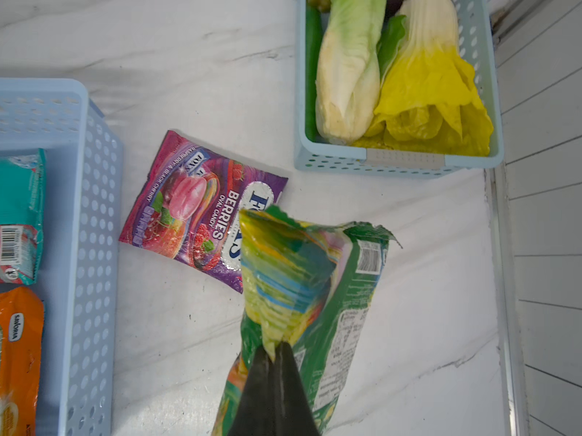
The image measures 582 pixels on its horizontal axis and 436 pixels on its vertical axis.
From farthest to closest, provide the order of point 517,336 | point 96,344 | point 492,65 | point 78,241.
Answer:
1. point 517,336
2. point 492,65
3. point 96,344
4. point 78,241

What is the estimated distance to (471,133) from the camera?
0.264 metres

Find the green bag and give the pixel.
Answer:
[305,271]

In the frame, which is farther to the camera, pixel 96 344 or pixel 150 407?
pixel 150 407

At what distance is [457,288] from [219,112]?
1.214 ft

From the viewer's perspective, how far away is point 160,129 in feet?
0.966

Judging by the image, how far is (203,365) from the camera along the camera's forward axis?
0.862 feet

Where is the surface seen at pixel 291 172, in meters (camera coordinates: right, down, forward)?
(0.000, -0.054, 0.314)

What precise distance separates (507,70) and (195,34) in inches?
19.48

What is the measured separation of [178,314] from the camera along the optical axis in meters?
0.266

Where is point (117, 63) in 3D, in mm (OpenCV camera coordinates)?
(-224, -186, 298)

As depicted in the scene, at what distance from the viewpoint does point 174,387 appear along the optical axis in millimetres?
255

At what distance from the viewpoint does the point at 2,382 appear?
0.200 meters

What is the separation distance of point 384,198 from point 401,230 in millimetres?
44

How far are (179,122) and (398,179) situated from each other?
293mm

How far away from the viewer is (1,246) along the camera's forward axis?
0.710ft

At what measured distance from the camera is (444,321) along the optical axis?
318 millimetres

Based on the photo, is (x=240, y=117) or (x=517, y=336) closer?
(x=240, y=117)
